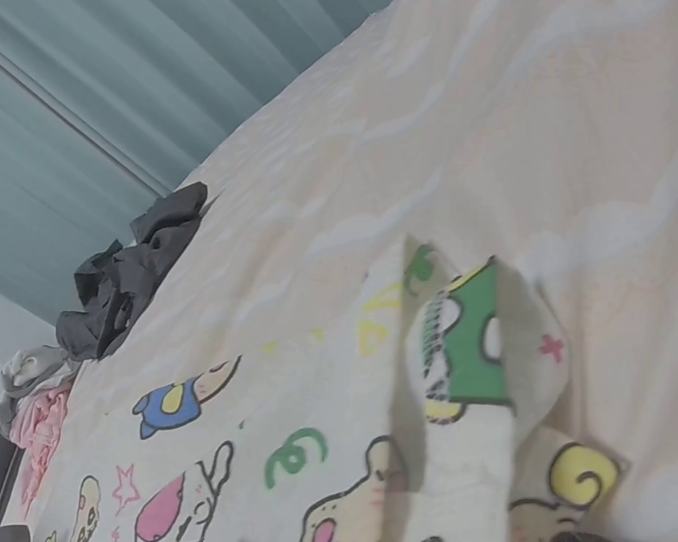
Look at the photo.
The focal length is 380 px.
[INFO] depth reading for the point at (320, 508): 3.0 in
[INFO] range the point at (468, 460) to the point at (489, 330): 1.1 in
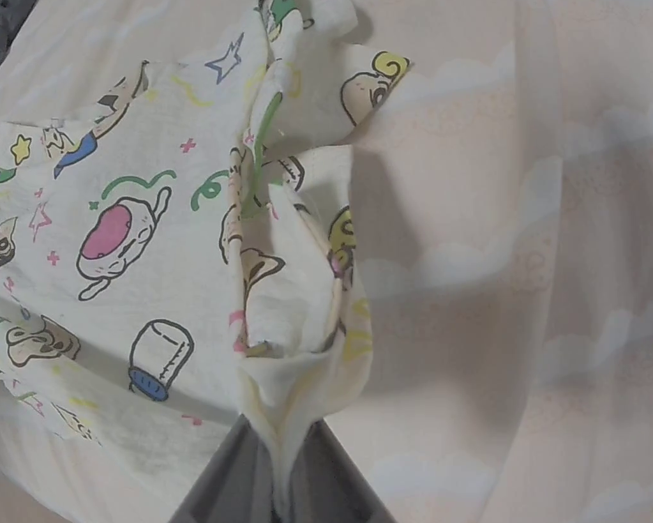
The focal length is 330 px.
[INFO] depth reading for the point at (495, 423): 4.4 in
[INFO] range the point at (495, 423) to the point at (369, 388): 1.9 in
